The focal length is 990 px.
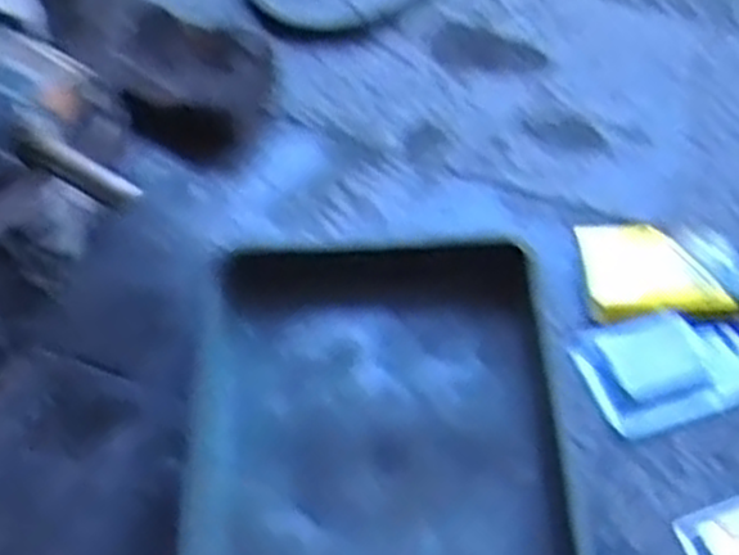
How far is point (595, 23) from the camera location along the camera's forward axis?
3.300ft

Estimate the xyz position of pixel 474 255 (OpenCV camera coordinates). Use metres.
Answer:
(0.085, -0.018, 0.793)

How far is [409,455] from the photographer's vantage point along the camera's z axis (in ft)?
2.423

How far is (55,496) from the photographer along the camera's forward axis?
73.7 cm

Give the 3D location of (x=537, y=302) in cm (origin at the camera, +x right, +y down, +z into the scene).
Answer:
(13.4, 2.0, 78.7)

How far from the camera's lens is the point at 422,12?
1.024 meters

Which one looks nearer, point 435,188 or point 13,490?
point 13,490

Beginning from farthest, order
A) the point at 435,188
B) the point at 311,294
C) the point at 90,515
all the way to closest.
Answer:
the point at 435,188 > the point at 311,294 > the point at 90,515

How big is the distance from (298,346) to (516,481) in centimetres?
20.0

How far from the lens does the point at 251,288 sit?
791 millimetres

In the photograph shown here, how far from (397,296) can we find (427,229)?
0.303 feet

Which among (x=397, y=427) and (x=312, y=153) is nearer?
(x=397, y=427)

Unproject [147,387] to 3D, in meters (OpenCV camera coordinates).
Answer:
(-0.169, 0.083, 0.776)

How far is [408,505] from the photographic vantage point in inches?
28.34

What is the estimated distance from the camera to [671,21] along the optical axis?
102.2 cm

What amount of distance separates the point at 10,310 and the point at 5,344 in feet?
0.064

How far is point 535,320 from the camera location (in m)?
0.781

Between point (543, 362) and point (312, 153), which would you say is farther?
point (312, 153)

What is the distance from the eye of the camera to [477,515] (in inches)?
27.96

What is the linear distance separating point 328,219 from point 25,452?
30.8 cm

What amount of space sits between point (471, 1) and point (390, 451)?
0.525 meters

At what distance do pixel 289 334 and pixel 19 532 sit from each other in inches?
9.31

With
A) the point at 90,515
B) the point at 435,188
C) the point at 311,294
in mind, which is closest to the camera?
the point at 90,515
